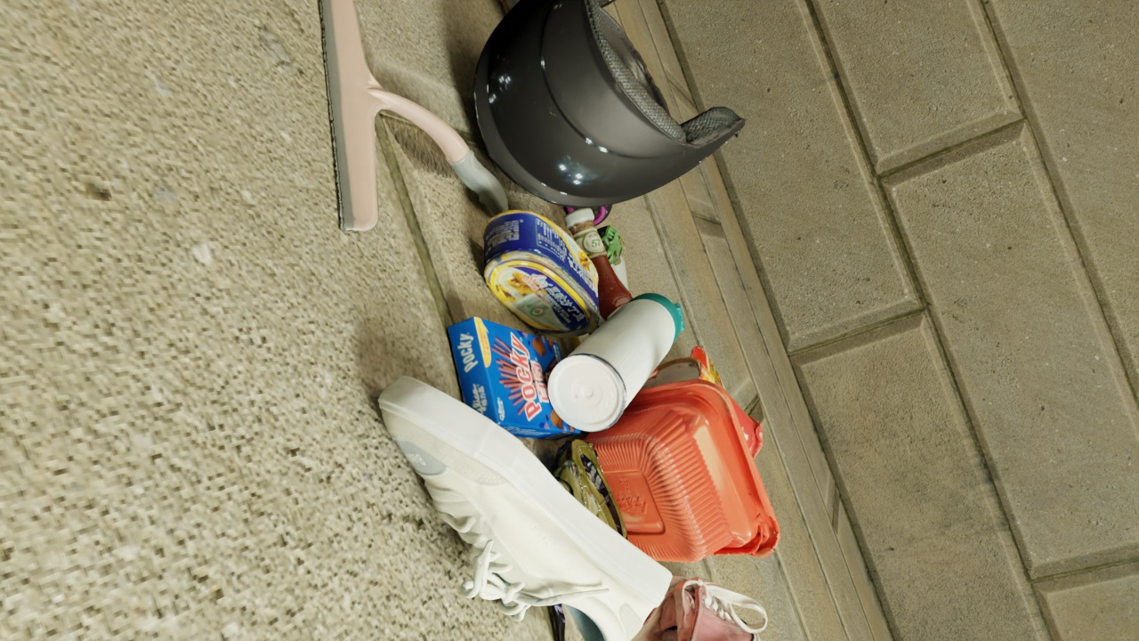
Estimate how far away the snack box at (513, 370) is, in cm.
66.4
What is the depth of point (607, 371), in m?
0.720
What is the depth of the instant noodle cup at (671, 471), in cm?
72.6
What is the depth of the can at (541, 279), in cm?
73.1
